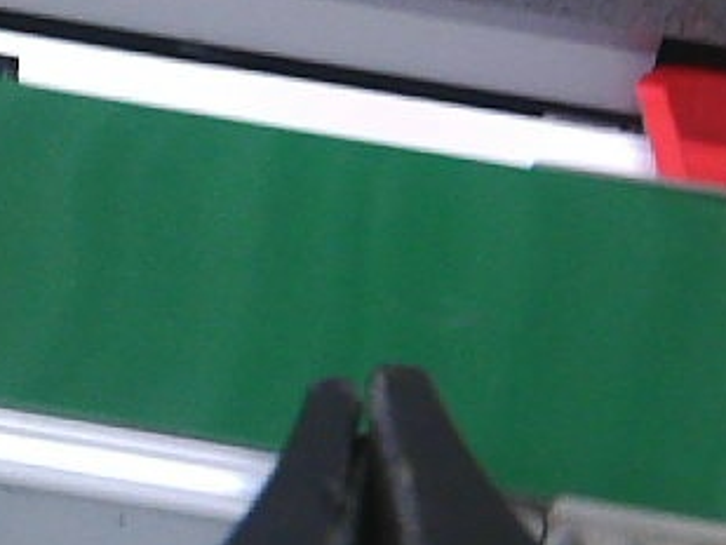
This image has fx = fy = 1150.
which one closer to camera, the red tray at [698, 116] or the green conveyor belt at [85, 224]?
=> The green conveyor belt
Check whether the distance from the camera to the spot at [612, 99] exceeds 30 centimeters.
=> Yes
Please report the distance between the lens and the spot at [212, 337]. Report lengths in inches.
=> 11.5 inches
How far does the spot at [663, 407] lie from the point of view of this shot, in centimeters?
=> 29.1 centimeters
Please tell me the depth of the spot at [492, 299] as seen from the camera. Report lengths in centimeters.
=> 32.0 centimeters
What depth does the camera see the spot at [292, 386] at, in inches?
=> 11.1 inches
